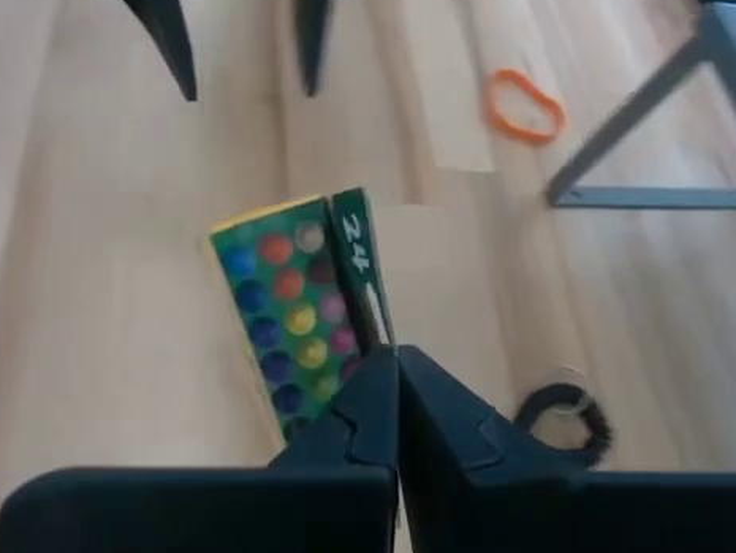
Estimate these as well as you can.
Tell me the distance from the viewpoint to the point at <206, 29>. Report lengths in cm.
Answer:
32.9 cm
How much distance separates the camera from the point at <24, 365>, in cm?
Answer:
22.0 cm
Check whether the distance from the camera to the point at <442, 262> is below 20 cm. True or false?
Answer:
false
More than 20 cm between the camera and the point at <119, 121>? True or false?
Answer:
true
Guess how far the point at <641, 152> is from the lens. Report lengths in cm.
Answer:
37.2 cm
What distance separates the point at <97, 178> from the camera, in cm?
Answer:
26.7 cm
